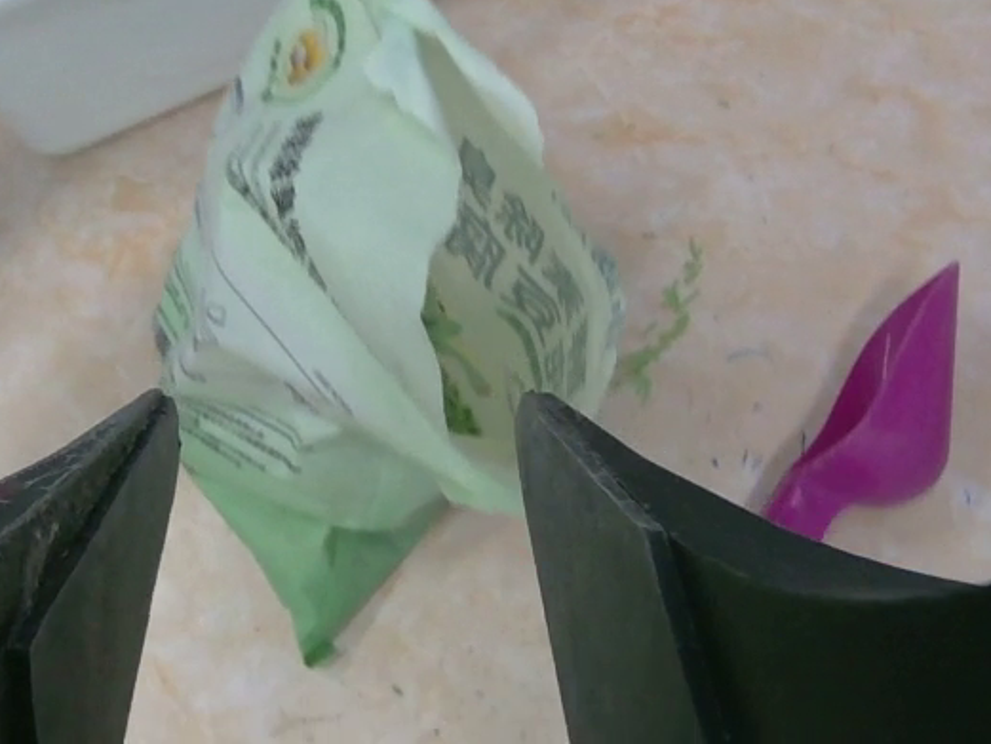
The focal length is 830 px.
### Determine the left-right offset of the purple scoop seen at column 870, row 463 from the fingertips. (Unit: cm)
20.1 cm right

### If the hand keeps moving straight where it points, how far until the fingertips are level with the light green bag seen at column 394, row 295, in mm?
64 mm

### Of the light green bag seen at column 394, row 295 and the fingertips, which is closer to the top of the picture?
the light green bag seen at column 394, row 295

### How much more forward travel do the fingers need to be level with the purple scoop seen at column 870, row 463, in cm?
7.7 cm

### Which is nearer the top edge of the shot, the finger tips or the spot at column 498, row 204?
the spot at column 498, row 204

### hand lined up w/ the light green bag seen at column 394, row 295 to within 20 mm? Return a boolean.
false

